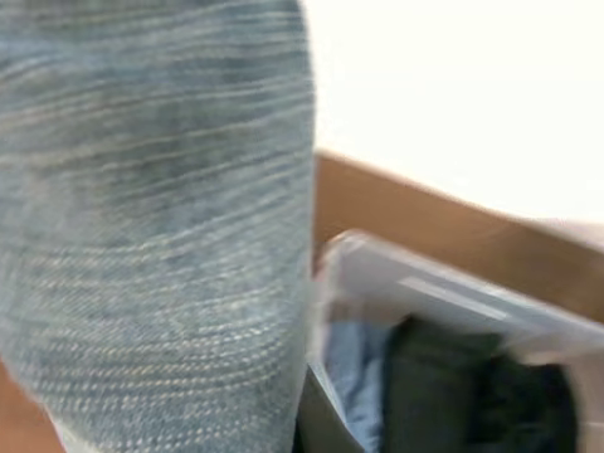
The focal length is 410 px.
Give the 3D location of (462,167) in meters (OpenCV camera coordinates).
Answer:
(0.241, -0.089, 0.642)

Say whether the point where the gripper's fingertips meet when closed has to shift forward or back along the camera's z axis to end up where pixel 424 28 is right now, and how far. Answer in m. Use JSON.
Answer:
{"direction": "forward", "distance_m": 0.369}

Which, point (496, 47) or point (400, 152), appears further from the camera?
point (400, 152)

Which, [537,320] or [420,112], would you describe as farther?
[420,112]

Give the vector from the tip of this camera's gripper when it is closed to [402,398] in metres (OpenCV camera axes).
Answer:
(0.118, 0.155, 0.364)

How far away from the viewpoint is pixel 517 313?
0.485 m

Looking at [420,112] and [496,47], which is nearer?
[496,47]

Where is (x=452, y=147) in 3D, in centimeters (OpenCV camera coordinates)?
(21.5, -11.3, 61.0)

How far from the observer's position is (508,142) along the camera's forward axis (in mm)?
582

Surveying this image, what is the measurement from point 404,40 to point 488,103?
0.141 m

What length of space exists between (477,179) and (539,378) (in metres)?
0.292

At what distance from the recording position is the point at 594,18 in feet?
1.405

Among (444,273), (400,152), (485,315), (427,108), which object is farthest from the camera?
(400,152)

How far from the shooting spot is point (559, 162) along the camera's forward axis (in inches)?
23.52

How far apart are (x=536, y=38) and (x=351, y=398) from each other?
43.6cm

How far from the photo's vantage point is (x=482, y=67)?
493 millimetres

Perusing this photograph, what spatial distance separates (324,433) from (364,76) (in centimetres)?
52.8

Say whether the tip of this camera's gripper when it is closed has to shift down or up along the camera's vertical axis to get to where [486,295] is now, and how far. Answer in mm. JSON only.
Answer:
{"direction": "down", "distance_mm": 41}

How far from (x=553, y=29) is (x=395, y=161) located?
26.1cm

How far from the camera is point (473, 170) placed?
25.21 inches

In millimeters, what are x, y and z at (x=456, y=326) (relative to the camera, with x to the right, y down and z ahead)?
(186, 122, 513)

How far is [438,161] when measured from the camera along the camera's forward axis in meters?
0.638

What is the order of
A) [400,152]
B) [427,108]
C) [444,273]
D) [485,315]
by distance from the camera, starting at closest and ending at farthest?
[444,273] → [485,315] → [427,108] → [400,152]

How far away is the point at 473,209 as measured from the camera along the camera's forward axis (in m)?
0.697

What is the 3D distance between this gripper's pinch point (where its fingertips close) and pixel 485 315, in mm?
461

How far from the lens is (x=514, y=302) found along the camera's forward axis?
47.0 cm

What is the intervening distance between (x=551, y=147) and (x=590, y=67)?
126mm
